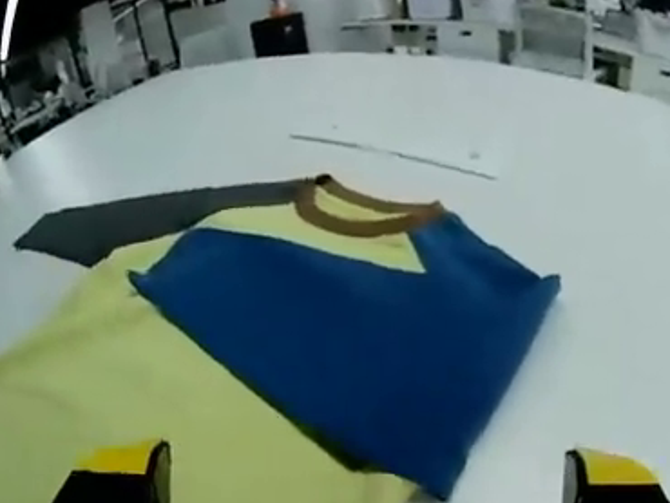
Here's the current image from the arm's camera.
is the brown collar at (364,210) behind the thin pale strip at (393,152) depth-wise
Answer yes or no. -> no
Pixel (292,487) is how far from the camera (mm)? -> 153mm
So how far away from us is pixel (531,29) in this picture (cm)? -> 165.8cm
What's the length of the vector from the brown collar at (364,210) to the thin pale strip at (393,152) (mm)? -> 128mm
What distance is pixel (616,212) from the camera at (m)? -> 0.279m
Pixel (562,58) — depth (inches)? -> 63.9in
